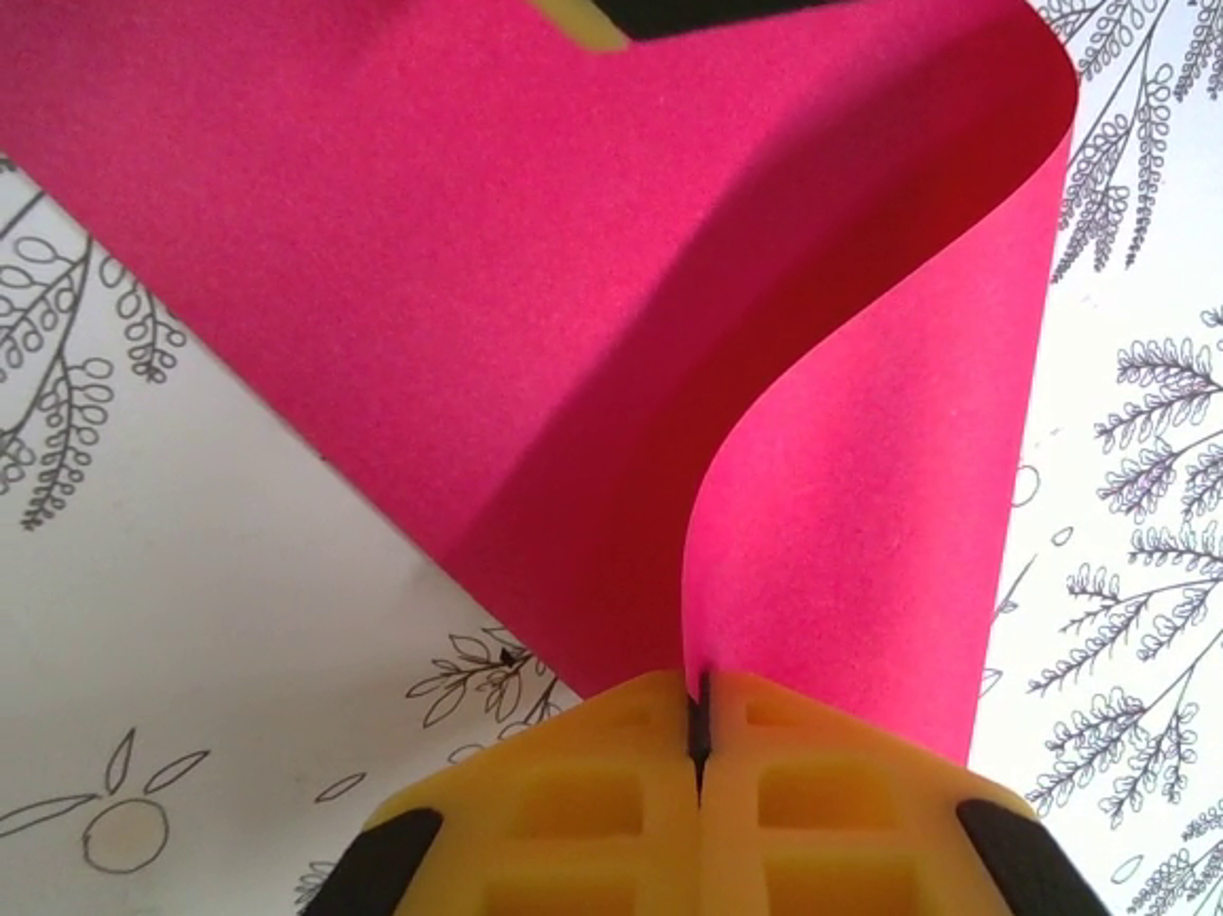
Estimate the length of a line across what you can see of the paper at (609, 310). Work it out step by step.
Real span ≈ 10.7 cm
Edge pixels: (97, 235), (1028, 372)
Span in the image = sqrt((1028 - 97)^2 + (372 - 235)^2) = 941 px
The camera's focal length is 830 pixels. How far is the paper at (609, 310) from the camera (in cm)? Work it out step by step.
Depth = focal length * real span / span in the image = 830 * 10.7 / 941 = 9.4 cm
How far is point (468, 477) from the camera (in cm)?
9.3
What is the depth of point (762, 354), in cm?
10.0
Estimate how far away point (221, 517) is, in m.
0.087
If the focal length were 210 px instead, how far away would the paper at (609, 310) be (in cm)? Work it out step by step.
Depth = focal length * real span / span in the image = 210 * 10.7 / 941 = 2.4 cm
